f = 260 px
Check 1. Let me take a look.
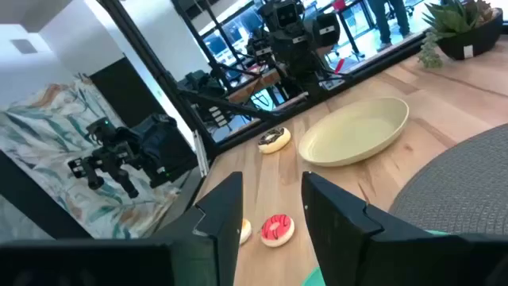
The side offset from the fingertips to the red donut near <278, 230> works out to 0.02 m to the right.
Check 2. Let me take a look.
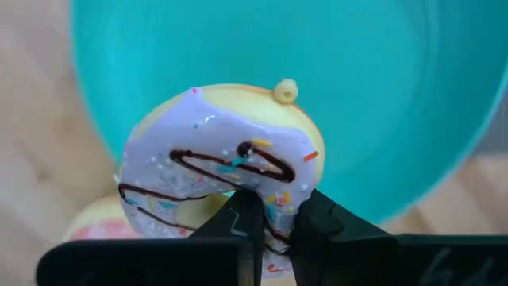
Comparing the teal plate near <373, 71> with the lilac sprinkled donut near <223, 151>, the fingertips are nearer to the lilac sprinkled donut.
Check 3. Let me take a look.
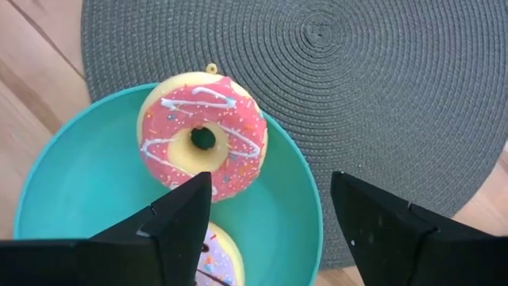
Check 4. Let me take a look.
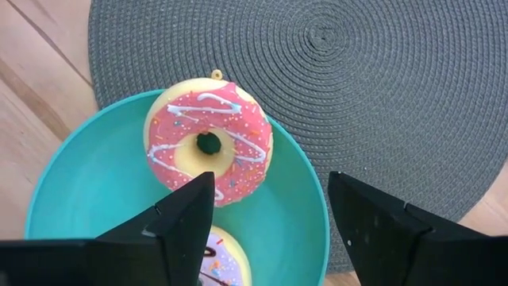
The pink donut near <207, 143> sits 0.08 m from the gripper's fingertips.
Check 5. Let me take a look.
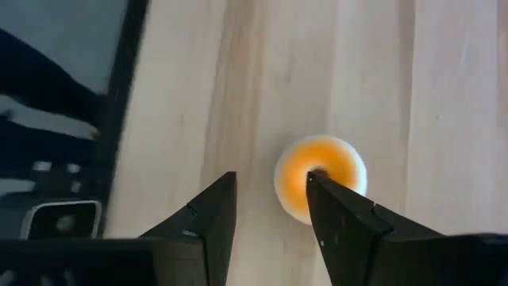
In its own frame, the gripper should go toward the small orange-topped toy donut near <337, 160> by 0.03 m to the right and 0.00 m up.
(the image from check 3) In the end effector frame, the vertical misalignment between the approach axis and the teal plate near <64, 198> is 0.04 m down.
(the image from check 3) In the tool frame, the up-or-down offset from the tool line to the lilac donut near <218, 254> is 0.07 m down.
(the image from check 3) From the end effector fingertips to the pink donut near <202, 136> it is 0.08 m.
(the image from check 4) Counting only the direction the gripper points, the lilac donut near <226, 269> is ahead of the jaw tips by 0.03 m.
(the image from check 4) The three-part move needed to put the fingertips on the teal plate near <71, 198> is 0.14 m to the left, 0.05 m down and 0.06 m forward.
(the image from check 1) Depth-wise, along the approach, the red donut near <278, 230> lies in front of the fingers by 0.19 m.
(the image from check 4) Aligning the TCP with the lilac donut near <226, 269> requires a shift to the left.
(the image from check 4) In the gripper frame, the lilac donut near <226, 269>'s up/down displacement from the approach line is 0.08 m down.
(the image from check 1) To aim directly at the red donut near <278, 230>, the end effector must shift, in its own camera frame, down.
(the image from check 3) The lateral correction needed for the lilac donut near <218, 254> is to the left.
